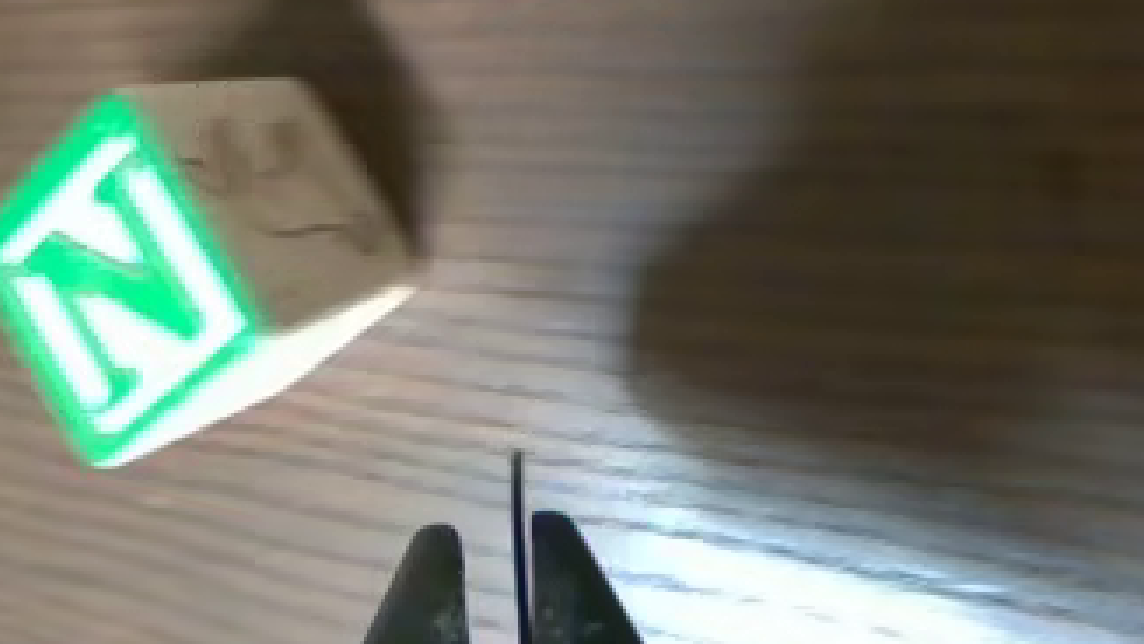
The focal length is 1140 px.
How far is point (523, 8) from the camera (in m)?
0.120
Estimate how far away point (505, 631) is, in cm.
7.4
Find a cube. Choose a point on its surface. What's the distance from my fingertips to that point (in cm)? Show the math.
Where the fingertips would meet: pixel (466, 626), depth: about 9.5 cm
Cube: pixel (187, 250), depth: about 10.6 cm
Forward = object depth - fingertip depth = 10.6 - 9.5 = 1.1 cm
Right of the fingertips: about -2.6 cm
Down from the fingertips: about -3.1 cm
Total distance = sqrt(forward^2 + right^2 + down^2) = sqrt(1.1^2 + (-2.6)^2 + (-3.1)^2) = 4.2 cm
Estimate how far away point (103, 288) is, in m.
0.111
